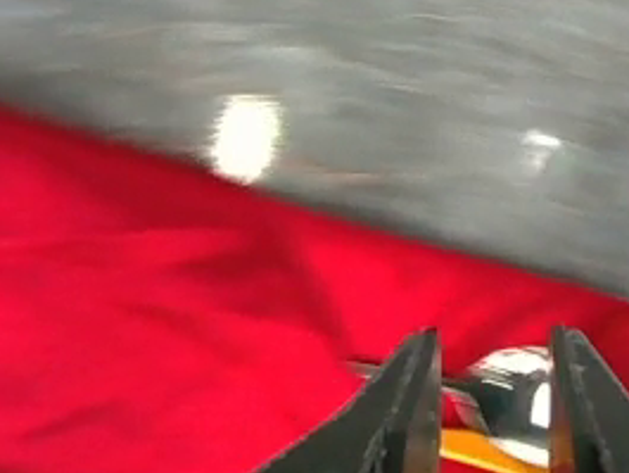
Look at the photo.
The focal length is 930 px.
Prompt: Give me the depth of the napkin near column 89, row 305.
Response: 21.4 cm

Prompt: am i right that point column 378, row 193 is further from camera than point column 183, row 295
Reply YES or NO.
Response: YES

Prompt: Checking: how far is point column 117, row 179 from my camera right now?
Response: 21.4 cm

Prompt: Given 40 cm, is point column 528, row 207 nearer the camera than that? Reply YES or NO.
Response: YES

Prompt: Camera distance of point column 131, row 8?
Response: 22.6 cm

